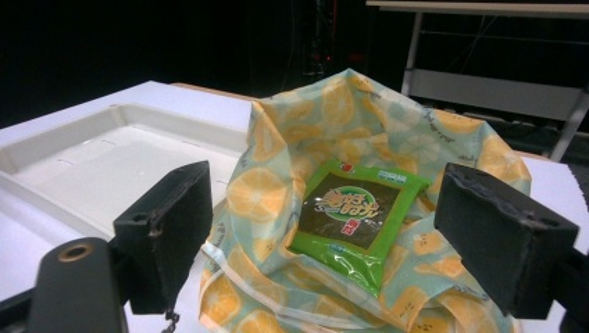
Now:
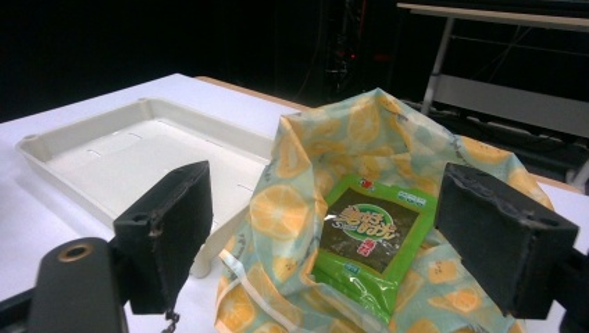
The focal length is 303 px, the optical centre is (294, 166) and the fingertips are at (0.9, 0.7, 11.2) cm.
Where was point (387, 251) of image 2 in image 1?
[371, 229]
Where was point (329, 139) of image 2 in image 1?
[304, 122]
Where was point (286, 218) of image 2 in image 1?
[265, 200]
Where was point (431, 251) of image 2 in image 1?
[415, 225]
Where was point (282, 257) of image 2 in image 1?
[263, 239]
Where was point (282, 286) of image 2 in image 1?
[263, 265]
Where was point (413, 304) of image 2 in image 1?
[400, 275]
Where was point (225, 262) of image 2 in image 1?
[206, 253]
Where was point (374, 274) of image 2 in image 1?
[359, 251]
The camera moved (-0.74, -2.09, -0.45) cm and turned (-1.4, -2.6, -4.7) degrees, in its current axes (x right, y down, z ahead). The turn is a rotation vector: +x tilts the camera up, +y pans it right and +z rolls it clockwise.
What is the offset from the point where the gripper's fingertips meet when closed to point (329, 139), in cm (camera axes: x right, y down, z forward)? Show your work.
Match in image 1: (304, 122)
Lens distortion: small
Without the rotation = (304, 122) rotated by (1.4, 2.6, 4.7) degrees = (322, 116)
Parallax in y = 116 − 139 = -23 px
Pixels from centre = 116 − 166 = -50 px
Depth = (focal length × move down − pixels from centre × move ahead) ÷ parallax = (303 × (-2.09) − (-50) × (-0.45)) ÷ (-23) = (-633.27 − 22.5) ÷ (-23) = -655.77 ÷ (-23) = 28.5 cm
Right of the camera = (x − centre x) × depth ÷ focal length = (329 − 294) × 28.5 ÷ 303 = 3.3 cm
Down from the camera = (y − centre y) × depth ÷ focal length = (139 − 166) × 28.5 ÷ 303 = -2.5 cm
Offset = (right, down, depth) − fingertips = (3.3, -2.5, 28.5) − (0.9, 0.7, 11.2) = (2.4, -3.2, 17.3) cm
Between the fingers? no
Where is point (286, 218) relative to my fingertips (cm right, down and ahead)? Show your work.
Match in image 1: (265, 200)
Lens distortion: small
Without the rotation = (265, 200) rotated by (1.4, 2.6, 4.7) degrees = (276, 191)
Parallax in y = 191 − 218 = -27 px
Pixels from centre = 191 − 166 = 25 px
Depth = (focal length × move down − pixels from centre × move ahead) ÷ parallax = (303 × (-2.09) − 25 × (-0.45)) ÷ (-27) = (-633.27 − (-11.25)) ÷ (-27) = -622.02 ÷ (-27) = 23.0 cm
Right of the camera = (x − centre x) × depth ÷ focal length = (286 − 294) × 23.0 ÷ 303 = -0.6 cm
Down from the camera = (y − centre y) × depth ÷ focal length = (218 − 166) × 23.0 ÷ 303 = 3.9 cm
Offset = (right, down, depth) − fingertips = (-0.6, 3.9, 23.0) − (0.9, 0.7, 11.2) = (-1.5, 3.2, 11.8) cm
Between the fingers? no
